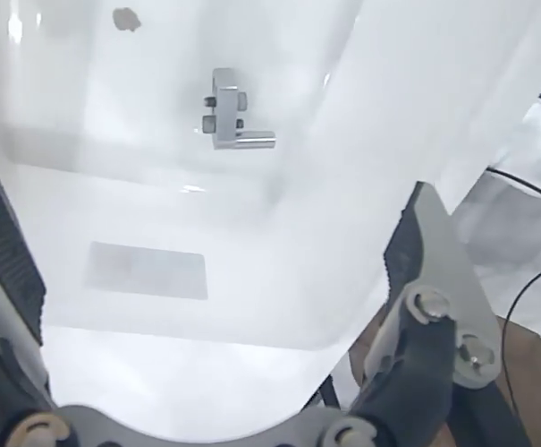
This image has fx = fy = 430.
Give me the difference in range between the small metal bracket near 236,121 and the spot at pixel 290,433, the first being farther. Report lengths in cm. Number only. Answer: 15.8
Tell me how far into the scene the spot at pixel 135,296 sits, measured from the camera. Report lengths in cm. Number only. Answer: 20.7
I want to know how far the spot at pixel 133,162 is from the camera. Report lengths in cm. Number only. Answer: 24.1
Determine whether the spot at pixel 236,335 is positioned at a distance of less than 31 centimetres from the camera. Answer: yes
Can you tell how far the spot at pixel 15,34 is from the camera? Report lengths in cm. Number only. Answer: 17.7
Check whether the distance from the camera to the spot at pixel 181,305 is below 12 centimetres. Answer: no
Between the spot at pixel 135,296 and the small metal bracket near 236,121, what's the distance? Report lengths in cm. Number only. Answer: 10.4
